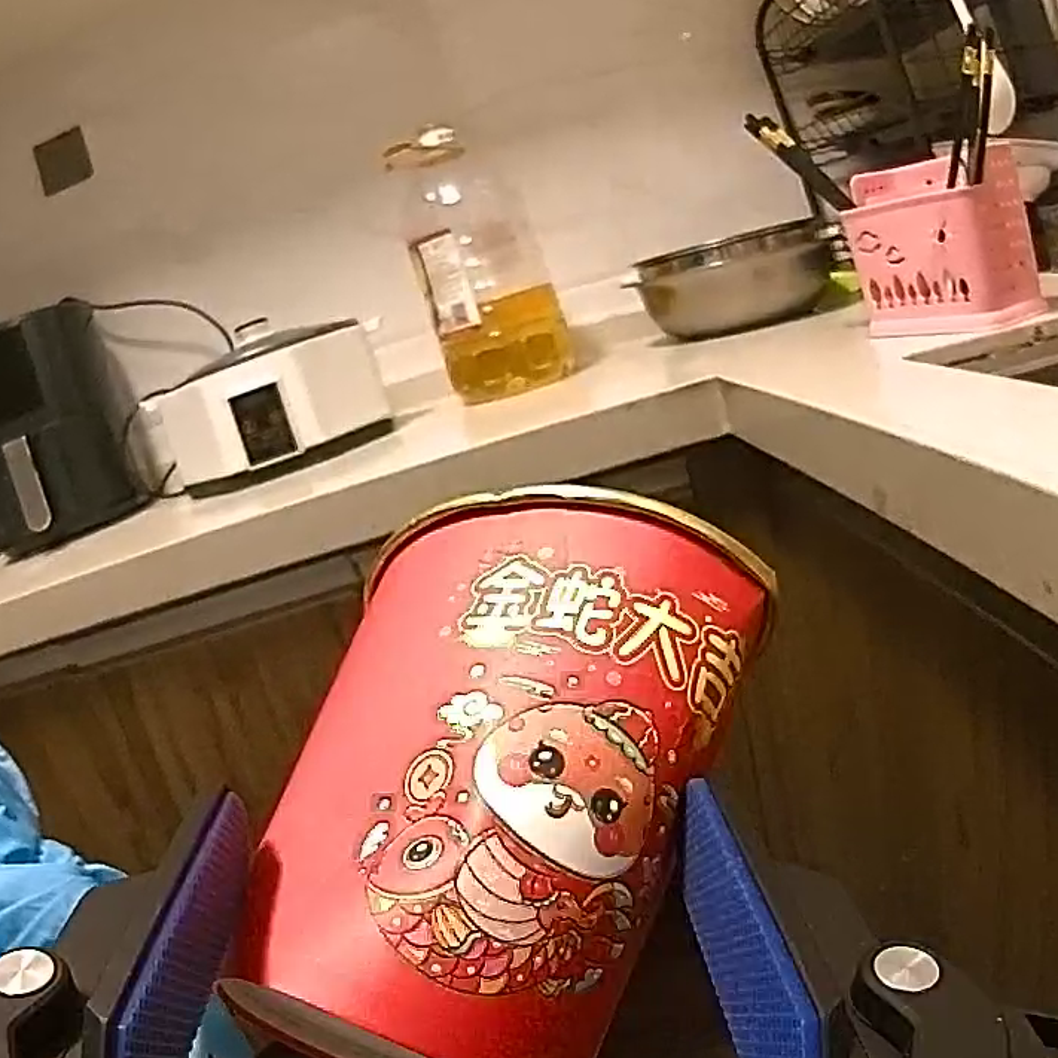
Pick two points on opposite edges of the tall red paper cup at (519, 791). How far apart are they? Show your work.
Actual size ≈ 5.3 cm
Endpoints: (322, 710), (670, 854)
Size in the image = √((670 − 322)² + (854 − 710)²) = 377 px
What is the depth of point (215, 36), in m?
1.119
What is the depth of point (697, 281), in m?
0.995
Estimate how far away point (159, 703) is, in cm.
80.0
